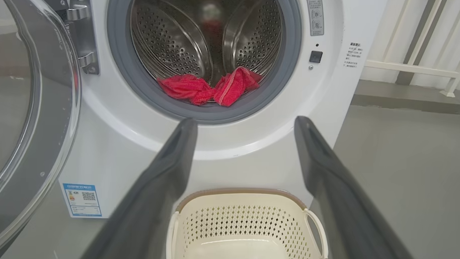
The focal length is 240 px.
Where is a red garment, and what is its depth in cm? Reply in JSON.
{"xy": [185, 87], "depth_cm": 52.9}
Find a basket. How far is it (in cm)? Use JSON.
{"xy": [238, 229], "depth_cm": 61.7}
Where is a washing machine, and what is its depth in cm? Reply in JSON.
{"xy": [89, 2], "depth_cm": 38.0}
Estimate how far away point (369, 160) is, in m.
1.000
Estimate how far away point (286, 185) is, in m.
0.603
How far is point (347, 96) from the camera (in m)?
0.499
